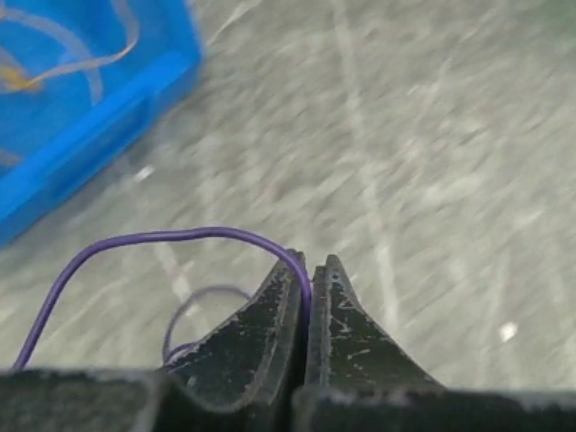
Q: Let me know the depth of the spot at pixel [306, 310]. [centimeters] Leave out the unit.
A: 10.7
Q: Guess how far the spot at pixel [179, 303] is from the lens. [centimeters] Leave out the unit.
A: 34.7
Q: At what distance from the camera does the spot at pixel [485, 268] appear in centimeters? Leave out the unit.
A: 40.7
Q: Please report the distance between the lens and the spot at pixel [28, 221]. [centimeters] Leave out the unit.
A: 31.3
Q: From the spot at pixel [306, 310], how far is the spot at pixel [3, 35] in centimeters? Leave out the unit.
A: 34.0
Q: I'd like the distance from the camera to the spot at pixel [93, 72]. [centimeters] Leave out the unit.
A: 38.1
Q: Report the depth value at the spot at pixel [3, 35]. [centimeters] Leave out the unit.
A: 37.6
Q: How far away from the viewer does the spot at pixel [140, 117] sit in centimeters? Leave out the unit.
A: 34.1
